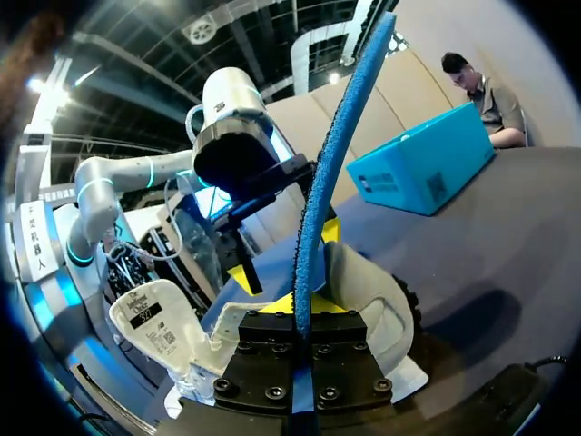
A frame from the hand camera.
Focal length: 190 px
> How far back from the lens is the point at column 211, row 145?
13.5 cm from the camera.
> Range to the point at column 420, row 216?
Looks like 31.1 cm.
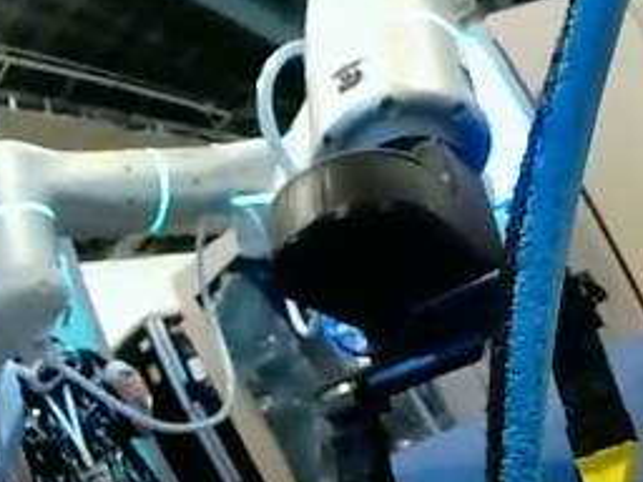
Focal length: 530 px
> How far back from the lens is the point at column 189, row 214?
67.0 cm from the camera.
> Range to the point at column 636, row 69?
Looks like 175.8 cm.
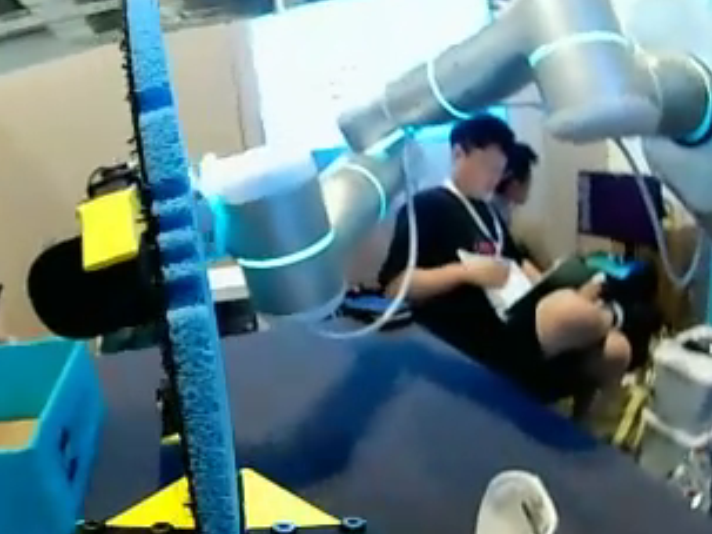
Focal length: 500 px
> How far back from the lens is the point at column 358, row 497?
51.7 cm from the camera.
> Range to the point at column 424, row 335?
Looks like 103.2 cm.
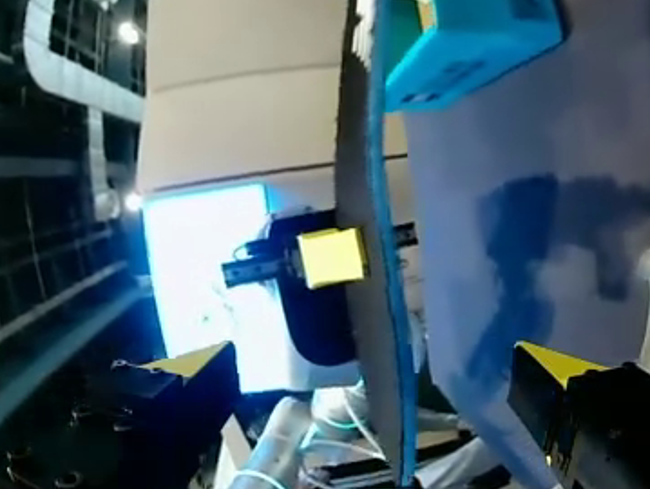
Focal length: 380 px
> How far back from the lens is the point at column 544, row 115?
34.6 cm from the camera.
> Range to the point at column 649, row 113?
Looks like 20.3 cm.
